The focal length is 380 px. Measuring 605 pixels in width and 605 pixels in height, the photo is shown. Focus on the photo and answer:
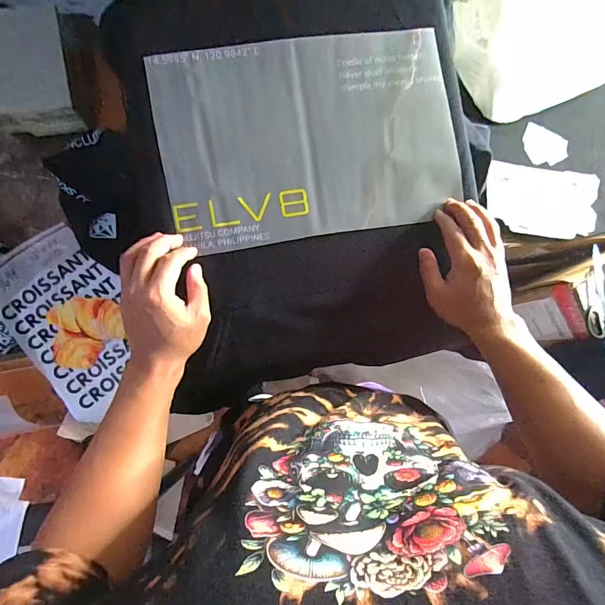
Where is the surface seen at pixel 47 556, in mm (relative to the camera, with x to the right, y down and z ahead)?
(-191, 192, 286)

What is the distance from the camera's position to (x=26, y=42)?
2.275 ft

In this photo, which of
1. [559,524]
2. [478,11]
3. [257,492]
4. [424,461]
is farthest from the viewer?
[478,11]

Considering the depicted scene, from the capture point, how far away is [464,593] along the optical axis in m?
0.154

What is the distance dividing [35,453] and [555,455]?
4.880 feet

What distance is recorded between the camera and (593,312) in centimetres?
68.5

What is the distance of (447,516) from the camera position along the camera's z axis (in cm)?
19.8

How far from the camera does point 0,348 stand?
0.710 metres

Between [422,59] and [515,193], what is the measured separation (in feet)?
1.241

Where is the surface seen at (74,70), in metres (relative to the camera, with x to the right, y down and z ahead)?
(-0.386, -0.392, 0.725)

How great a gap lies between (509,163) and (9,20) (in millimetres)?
892

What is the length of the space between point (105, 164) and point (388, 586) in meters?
0.756

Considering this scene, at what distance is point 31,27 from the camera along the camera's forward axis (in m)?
0.699

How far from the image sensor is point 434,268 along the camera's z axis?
0.436 m

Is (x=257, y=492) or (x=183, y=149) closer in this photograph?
(x=257, y=492)

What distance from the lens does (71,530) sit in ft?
1.029

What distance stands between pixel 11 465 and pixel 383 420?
1.391 m

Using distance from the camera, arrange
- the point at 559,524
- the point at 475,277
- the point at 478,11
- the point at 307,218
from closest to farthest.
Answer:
the point at 559,524 < the point at 475,277 < the point at 307,218 < the point at 478,11

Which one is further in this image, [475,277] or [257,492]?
[475,277]

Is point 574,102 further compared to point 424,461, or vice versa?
point 574,102

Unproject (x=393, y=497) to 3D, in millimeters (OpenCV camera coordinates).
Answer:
(58, 125, 230)

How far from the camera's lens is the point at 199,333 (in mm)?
421

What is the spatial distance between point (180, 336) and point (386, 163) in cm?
31.3
